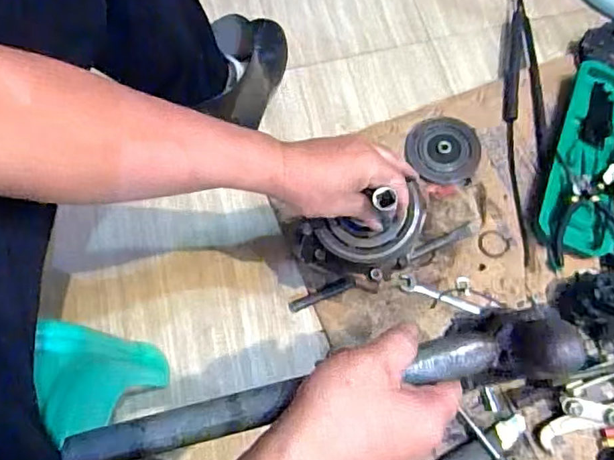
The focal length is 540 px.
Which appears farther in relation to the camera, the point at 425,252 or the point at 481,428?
the point at 425,252

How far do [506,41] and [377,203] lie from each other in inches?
22.02

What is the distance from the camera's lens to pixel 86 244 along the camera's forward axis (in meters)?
0.737

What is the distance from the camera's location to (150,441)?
33.9 centimetres

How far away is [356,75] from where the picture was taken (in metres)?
0.846

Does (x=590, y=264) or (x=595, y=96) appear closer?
(x=590, y=264)

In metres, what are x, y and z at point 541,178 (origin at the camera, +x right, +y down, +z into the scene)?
(0.327, -0.072, 0.752)

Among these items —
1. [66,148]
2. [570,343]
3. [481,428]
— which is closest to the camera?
[570,343]

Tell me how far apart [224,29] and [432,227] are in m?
0.381

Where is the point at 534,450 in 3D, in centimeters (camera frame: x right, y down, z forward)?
(26.8, 25.9, 63.0)

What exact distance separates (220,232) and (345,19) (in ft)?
1.393

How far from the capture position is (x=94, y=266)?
0.734m

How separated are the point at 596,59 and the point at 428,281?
45.4 centimetres

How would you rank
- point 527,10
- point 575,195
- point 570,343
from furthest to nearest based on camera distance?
point 527,10, point 575,195, point 570,343

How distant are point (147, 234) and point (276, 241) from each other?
0.182 metres

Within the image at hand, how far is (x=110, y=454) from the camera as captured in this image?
33.9 cm

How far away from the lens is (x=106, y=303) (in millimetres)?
712

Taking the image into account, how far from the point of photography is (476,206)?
0.759 m

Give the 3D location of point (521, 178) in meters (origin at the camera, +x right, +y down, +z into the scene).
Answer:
(0.305, -0.073, 0.766)

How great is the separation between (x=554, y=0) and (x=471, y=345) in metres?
0.805

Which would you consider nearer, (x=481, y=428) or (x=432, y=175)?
(x=481, y=428)

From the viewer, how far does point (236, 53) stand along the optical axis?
0.723 metres

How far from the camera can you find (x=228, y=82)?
64.8cm
